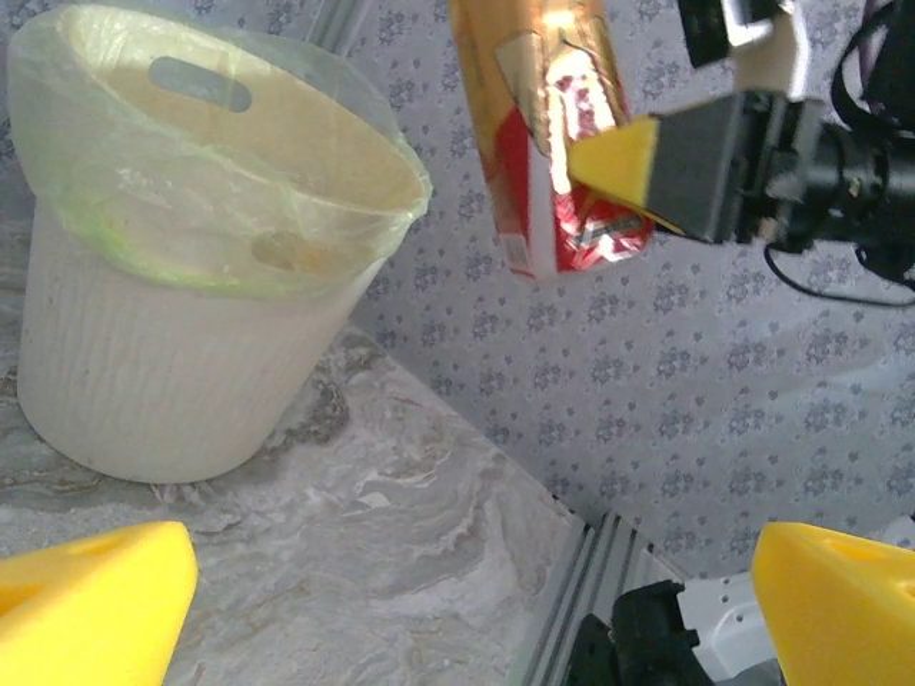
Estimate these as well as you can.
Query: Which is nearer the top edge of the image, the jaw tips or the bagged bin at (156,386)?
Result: the bagged bin at (156,386)
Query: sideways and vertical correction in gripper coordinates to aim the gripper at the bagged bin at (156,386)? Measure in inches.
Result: left by 8.8 in, down by 5.0 in
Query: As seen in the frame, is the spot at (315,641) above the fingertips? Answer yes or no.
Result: no
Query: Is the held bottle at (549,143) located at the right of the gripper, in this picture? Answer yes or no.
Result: yes
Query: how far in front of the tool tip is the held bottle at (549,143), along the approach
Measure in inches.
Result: 7.4 in
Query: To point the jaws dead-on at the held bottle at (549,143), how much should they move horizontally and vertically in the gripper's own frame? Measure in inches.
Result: right by 1.3 in, up by 1.8 in
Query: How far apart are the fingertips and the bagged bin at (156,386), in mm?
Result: 373 mm
